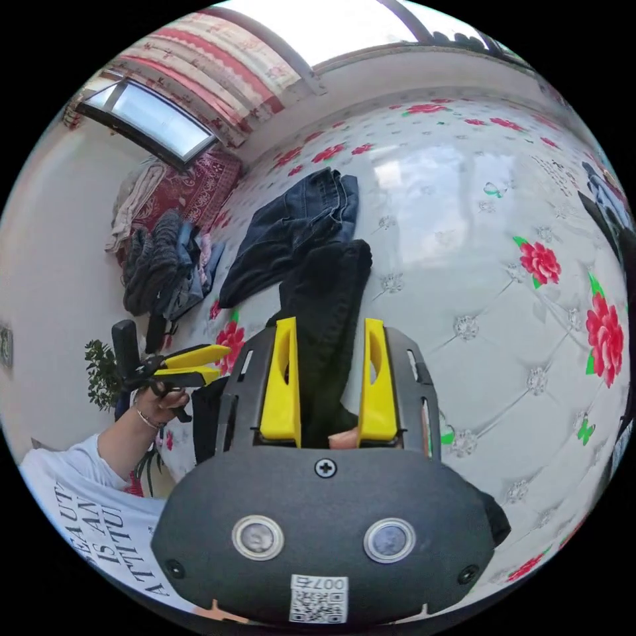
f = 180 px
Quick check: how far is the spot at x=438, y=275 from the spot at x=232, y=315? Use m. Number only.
0.429
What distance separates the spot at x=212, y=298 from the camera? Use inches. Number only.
21.3
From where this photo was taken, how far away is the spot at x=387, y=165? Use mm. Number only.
324
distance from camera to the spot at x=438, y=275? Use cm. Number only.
20.3
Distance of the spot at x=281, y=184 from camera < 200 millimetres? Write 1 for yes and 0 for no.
0
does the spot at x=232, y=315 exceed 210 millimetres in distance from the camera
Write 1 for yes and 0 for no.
1
